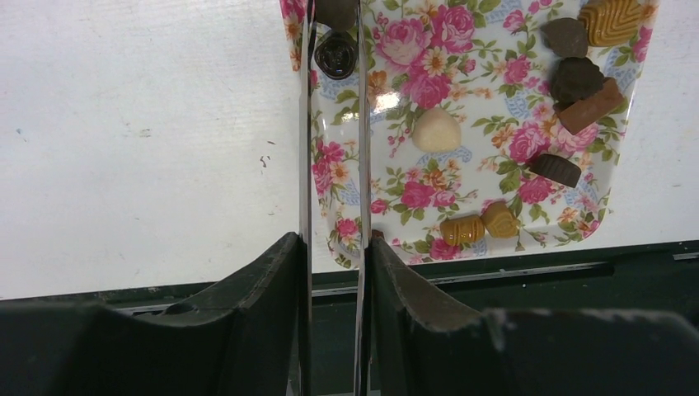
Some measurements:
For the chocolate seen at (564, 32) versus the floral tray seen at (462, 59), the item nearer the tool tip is the floral tray.
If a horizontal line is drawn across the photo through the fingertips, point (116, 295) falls below it.
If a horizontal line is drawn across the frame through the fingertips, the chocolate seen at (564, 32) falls above it.
